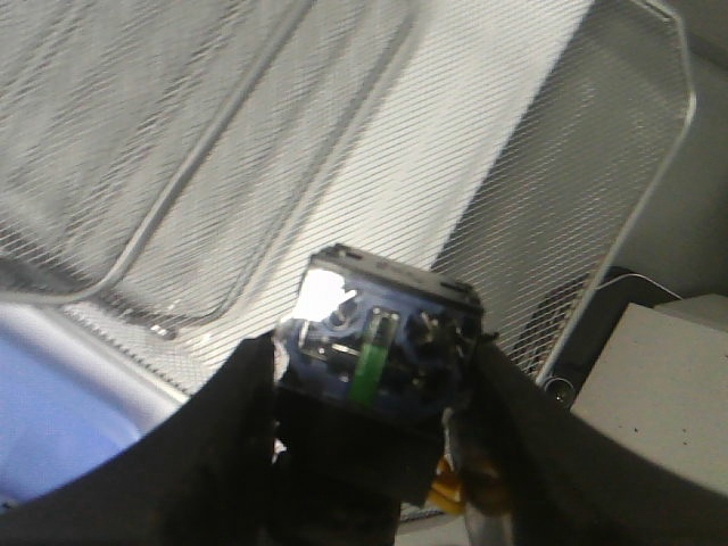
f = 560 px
Query: What's the camera's distance to the spot at (266, 79) in cm? No need to be exact.
Result: That's 39 cm.
Query: Hey, which is nearer the camera, the spot at (54, 506) or the spot at (439, 367)?
Result: The spot at (54, 506), I think.
Query: closer one? the spot at (312, 406) / the spot at (532, 458)
Result: The spot at (532, 458) sits closer.
Query: How far is the spot at (333, 181) to the spot at (266, 79) in cm? No need to be exact.
Result: Looks like 8 cm.
